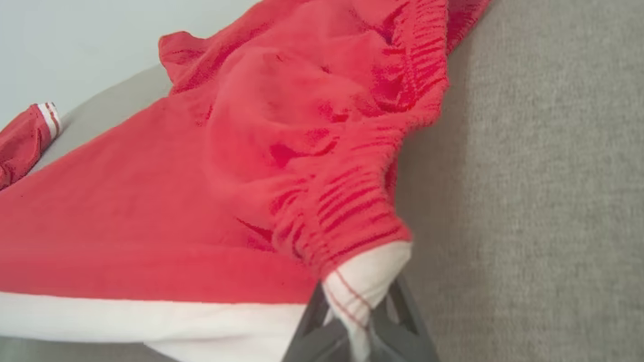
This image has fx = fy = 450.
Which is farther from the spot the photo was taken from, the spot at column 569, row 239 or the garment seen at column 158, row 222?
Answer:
the garment seen at column 158, row 222
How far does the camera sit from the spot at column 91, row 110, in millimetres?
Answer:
534 millimetres
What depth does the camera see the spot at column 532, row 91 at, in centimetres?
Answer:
15.9 centimetres
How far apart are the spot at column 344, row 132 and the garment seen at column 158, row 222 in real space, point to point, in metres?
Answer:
0.107 metres
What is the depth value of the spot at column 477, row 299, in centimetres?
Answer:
12.2 centimetres
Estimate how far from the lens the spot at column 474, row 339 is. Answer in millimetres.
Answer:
116 millimetres
